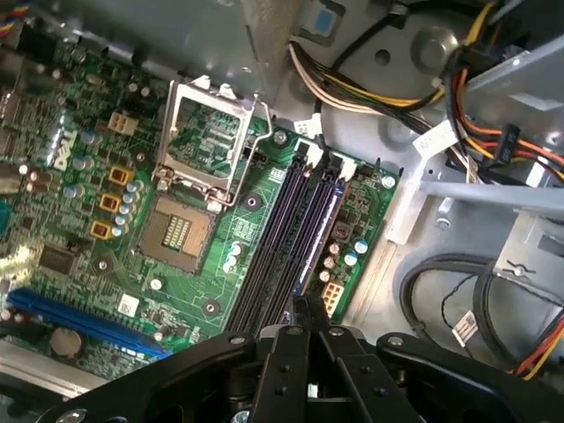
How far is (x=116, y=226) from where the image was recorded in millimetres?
214

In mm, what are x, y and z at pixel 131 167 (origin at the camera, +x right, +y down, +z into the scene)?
(-94, -30, 216)

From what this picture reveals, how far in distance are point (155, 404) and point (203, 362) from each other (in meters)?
0.02

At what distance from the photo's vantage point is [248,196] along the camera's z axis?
8.56 inches

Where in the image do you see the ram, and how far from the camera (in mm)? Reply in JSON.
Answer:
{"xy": [319, 225], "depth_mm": 214}

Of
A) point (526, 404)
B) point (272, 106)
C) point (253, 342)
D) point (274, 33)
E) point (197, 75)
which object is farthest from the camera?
point (272, 106)

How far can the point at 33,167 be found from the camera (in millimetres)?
216

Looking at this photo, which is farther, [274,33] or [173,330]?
[173,330]

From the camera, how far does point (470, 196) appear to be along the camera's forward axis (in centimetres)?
15.5

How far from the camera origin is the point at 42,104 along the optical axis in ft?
0.69

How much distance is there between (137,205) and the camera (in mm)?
219

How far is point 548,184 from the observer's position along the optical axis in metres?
0.21

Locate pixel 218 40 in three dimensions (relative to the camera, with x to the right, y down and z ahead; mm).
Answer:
(-22, -61, 120)

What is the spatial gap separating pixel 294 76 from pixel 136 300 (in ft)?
0.58

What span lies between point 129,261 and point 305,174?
12.6 centimetres

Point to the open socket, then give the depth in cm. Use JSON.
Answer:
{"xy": [204, 132], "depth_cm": 21.3}

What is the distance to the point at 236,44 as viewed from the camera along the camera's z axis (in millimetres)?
116

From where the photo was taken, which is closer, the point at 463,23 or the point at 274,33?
the point at 274,33

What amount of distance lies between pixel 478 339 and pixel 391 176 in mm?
129
